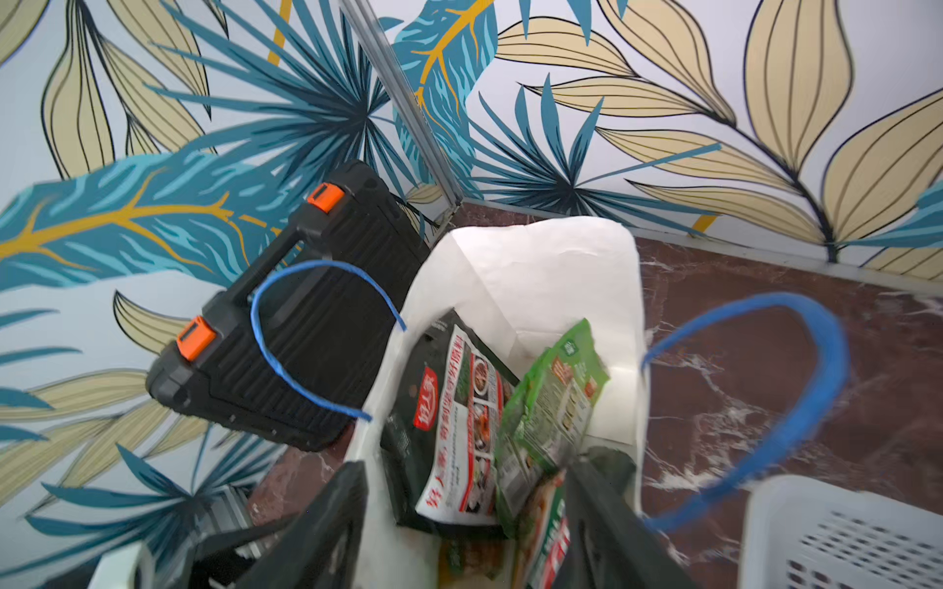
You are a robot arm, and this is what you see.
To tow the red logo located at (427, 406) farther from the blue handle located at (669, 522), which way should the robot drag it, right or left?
left
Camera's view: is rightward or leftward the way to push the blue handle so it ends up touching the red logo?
leftward
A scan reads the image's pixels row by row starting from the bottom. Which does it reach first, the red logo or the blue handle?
the blue handle
